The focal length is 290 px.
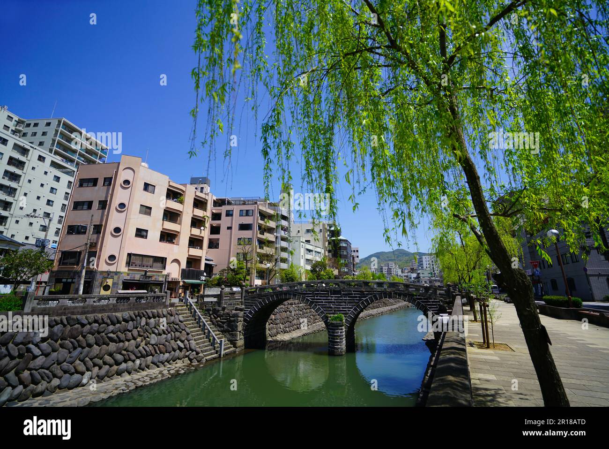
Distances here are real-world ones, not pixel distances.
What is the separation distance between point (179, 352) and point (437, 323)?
45.3 ft

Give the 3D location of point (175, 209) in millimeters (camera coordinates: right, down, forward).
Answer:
(-13087, -1526, 29281)

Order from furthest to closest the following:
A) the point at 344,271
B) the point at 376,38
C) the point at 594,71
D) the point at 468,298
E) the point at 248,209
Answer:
the point at 344,271 → the point at 248,209 → the point at 468,298 → the point at 376,38 → the point at 594,71

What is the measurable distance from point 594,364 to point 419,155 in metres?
7.70

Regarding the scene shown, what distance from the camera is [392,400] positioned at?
1127 centimetres

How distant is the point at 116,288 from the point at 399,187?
26.3 m

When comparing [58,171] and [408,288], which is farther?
[58,171]

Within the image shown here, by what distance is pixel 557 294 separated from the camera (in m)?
37.0

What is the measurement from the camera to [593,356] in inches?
318

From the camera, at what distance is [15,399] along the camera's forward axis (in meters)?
9.06

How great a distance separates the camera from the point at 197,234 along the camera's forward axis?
3206cm

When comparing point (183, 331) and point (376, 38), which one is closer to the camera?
point (376, 38)

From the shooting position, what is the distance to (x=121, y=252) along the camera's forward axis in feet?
80.2

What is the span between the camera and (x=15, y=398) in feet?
29.8

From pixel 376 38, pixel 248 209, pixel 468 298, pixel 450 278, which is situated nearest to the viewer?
pixel 376 38

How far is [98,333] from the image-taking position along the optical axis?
12352mm

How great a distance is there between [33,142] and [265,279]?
50269mm

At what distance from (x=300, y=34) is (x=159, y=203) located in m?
26.9

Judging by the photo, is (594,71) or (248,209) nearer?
(594,71)

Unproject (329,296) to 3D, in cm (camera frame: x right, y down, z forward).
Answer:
(178, 508, 2039)

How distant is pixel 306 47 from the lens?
15.3ft

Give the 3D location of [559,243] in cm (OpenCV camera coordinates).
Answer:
(2895, 218, 3266)

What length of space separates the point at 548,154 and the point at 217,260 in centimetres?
3734
